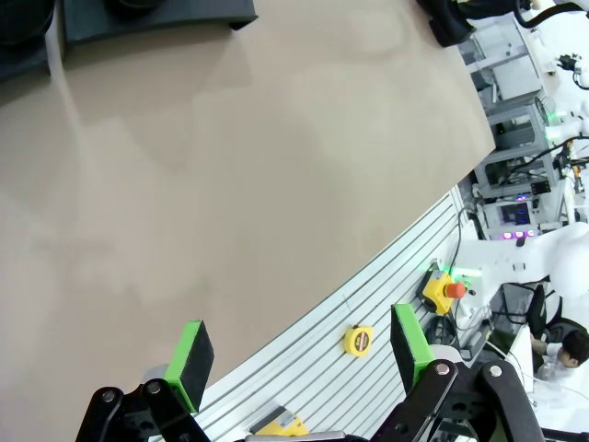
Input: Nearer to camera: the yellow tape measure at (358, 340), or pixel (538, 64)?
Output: Going with the yellow tape measure at (358, 340).
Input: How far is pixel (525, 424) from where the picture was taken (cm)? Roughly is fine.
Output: Depth: 7 cm.
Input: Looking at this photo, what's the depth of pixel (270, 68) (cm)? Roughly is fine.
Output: The depth is 41 cm.
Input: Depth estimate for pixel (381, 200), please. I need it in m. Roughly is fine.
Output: I'd say 0.51 m.
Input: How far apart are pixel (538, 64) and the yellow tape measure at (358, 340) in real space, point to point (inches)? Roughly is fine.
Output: Best guess: 86 in.
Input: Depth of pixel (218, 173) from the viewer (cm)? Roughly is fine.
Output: 36 cm, roughly.
